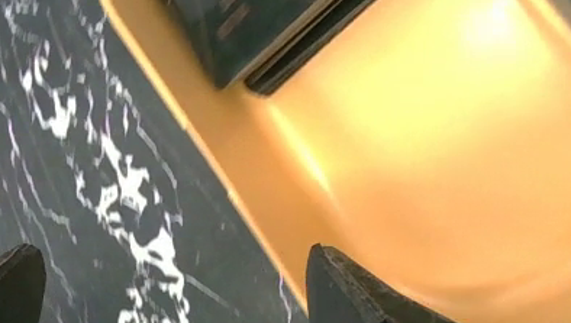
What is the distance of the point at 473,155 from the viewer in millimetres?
197

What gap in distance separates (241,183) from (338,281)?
0.289 ft

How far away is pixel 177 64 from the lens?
0.691 feet

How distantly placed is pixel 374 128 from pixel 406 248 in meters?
0.041

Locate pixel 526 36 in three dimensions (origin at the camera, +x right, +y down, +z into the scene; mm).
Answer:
(65, -34, 182)

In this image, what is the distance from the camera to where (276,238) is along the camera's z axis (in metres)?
0.197

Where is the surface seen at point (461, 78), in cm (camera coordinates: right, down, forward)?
(5.1, -2.4, 19.3)

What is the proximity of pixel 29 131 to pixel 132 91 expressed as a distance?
0.079 meters

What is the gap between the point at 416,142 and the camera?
0.672 ft

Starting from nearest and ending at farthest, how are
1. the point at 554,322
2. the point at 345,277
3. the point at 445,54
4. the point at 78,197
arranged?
the point at 345,277 → the point at 554,322 → the point at 445,54 → the point at 78,197

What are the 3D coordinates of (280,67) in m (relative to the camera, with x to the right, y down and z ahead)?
(-0.003, -0.032, 0.218)

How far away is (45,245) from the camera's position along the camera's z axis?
12.83 inches

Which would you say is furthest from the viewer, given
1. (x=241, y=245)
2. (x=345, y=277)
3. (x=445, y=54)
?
(x=241, y=245)

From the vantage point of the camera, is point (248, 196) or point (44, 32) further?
point (44, 32)

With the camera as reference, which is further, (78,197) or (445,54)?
(78,197)

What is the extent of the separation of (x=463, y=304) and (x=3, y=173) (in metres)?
0.252

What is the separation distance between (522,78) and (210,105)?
94 mm

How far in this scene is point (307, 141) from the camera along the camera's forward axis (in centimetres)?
22.3

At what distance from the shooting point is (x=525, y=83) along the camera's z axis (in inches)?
7.26

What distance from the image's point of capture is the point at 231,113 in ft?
0.709

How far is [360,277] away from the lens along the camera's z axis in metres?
0.119

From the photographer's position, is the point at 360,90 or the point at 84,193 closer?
the point at 360,90

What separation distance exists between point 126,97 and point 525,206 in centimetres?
16.6
